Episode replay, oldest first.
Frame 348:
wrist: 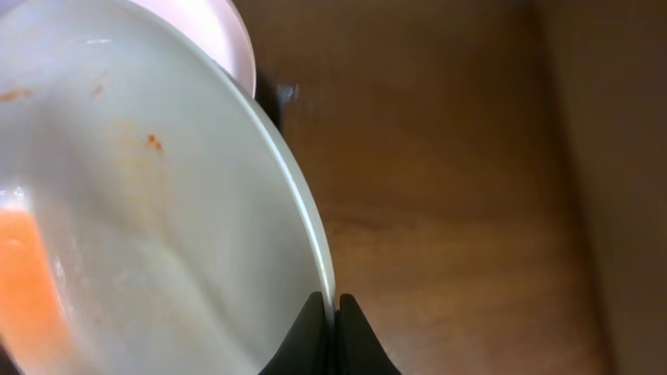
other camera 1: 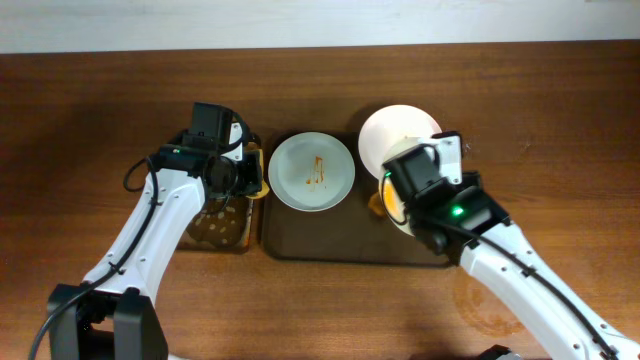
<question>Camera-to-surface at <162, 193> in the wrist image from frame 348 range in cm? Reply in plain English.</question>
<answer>About 13.3 centimeters.</answer>
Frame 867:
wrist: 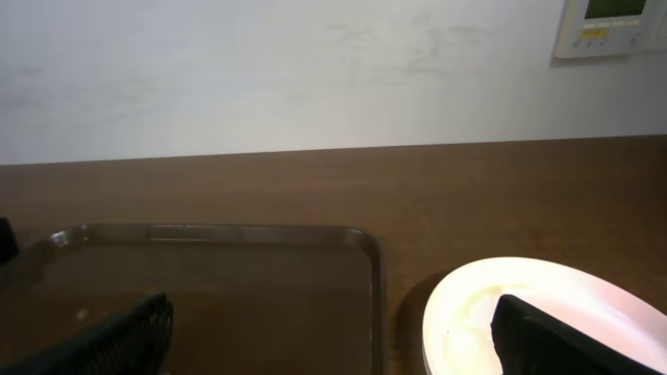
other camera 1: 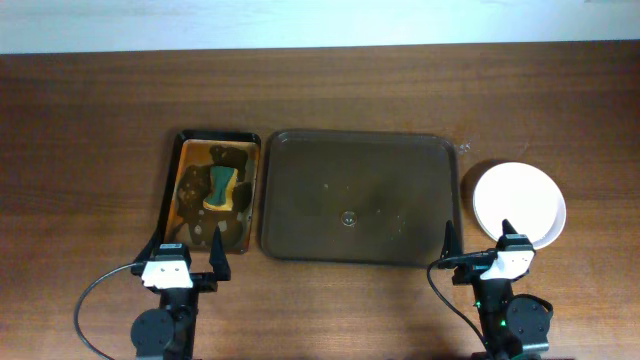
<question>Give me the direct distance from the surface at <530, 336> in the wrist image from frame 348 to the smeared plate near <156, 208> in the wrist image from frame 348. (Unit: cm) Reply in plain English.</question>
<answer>approx 47.8 centimeters</answer>
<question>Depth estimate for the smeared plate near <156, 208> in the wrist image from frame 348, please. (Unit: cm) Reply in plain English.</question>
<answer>Its depth is about 13.5 centimeters.</answer>
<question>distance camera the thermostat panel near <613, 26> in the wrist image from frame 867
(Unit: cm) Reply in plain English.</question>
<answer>That's 52.2 centimeters.</answer>
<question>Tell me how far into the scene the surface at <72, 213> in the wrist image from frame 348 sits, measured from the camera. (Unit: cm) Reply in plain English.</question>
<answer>Close to 15.0 centimeters.</answer>
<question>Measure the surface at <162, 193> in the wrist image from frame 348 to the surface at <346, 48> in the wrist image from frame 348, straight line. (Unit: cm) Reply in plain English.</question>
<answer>It comes to 31.8 centimeters.</answer>
